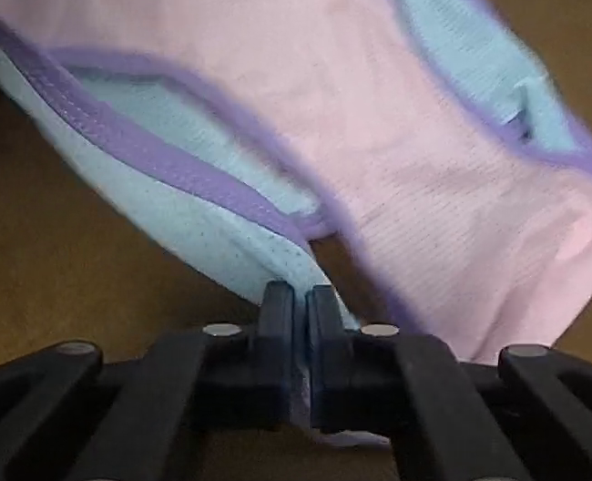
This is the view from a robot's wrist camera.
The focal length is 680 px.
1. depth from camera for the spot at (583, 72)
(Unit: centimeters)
roughly 31 cm
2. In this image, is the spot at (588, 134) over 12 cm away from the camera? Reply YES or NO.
YES
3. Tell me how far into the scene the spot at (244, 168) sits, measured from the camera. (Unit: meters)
roughly 0.22 m
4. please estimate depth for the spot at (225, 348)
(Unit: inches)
roughly 4 in
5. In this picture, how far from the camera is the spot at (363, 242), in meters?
roughly 0.22 m
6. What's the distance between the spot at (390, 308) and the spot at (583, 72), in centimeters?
roughly 17 cm
